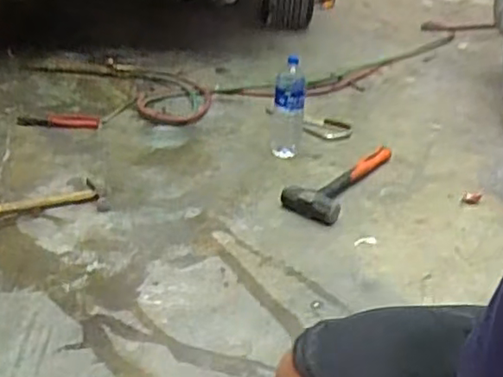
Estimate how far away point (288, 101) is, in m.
1.49
